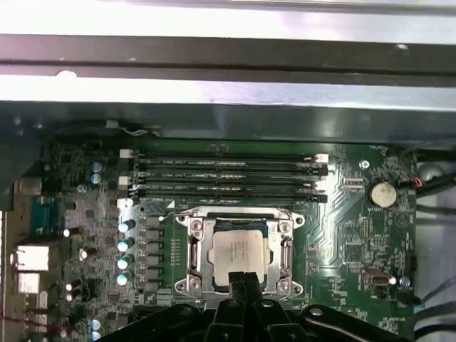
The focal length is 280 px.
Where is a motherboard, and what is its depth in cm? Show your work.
Pixel: (143, 222)
Edges: (23, 241), (414, 233)
Span in pixels = sqrt((414 - 23)^2 + (241 - 233)^2) = 391 px
Physical span ≈ 30.4 cm
Distance = focal length * physical span / span in pixels = 280 * 30.4 / 391 = 21.8 cm
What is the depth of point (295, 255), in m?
0.227
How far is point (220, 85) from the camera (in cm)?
7.8
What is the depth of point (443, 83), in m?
0.078
